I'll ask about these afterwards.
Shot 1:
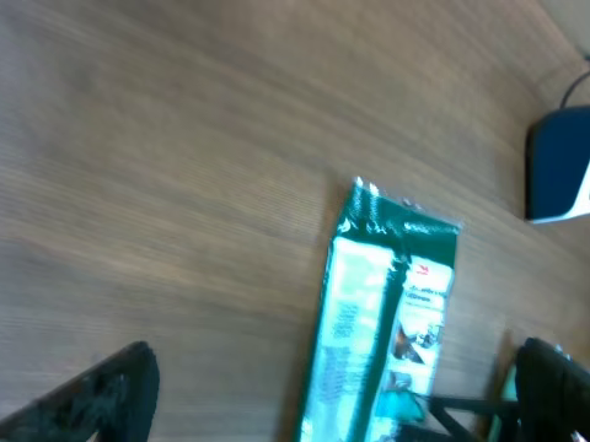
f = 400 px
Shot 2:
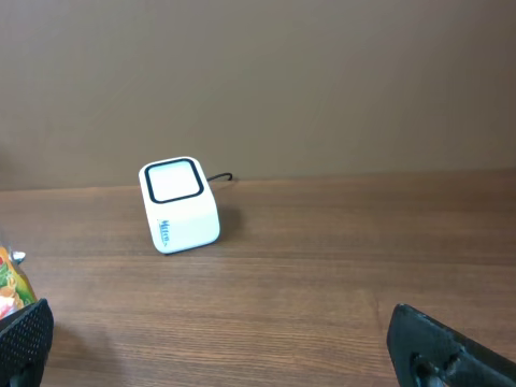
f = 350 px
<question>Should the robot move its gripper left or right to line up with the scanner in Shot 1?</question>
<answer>right</answer>
